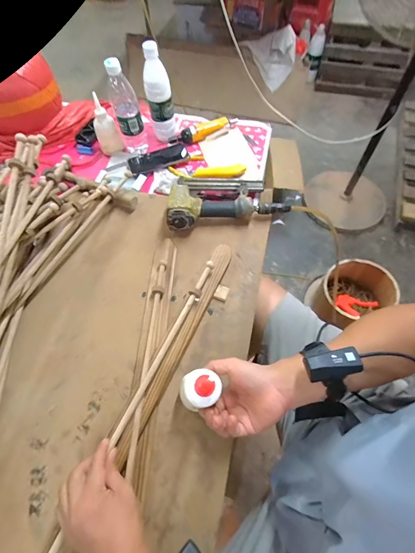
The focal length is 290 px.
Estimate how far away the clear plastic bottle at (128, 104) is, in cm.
74.3
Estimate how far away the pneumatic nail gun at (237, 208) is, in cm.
69.6
